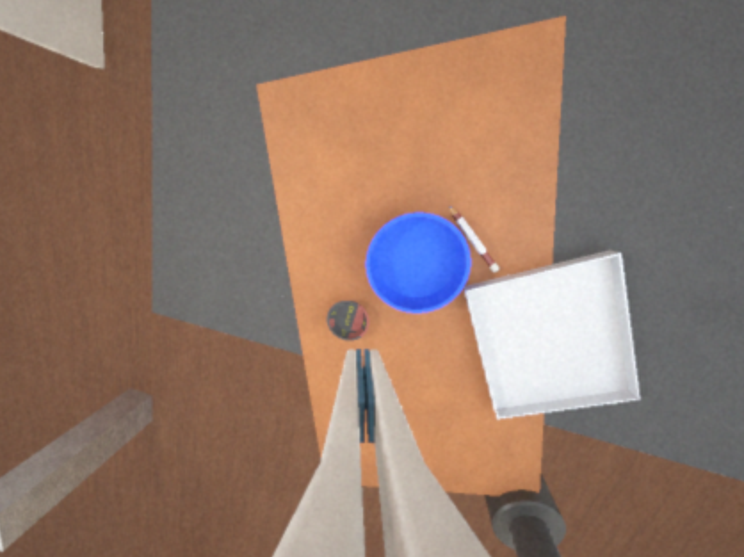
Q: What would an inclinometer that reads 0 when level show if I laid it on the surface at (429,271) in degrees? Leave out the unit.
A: 0
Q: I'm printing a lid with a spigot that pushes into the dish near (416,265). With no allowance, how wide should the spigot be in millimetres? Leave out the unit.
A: 100
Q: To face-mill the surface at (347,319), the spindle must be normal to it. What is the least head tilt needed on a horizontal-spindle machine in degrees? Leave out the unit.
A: 89
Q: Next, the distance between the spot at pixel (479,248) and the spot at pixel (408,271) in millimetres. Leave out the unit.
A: 79
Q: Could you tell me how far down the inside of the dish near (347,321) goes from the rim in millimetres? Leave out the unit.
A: 10
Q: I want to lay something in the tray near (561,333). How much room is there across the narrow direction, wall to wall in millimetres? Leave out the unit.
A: 143
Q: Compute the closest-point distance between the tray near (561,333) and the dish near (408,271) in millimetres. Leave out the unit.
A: 10
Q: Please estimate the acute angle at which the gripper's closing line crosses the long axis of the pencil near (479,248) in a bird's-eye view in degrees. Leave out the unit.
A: 51
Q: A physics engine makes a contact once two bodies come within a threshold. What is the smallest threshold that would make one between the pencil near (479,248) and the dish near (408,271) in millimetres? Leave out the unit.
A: 11
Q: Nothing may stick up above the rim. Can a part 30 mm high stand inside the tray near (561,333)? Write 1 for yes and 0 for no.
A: 0
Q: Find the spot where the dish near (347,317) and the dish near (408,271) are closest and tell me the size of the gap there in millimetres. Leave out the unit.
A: 31
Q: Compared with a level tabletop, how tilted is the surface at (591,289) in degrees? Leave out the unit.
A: 0
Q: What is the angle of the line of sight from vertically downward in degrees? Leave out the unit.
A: 16
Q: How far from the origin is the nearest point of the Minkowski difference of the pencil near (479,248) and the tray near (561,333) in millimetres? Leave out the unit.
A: 9
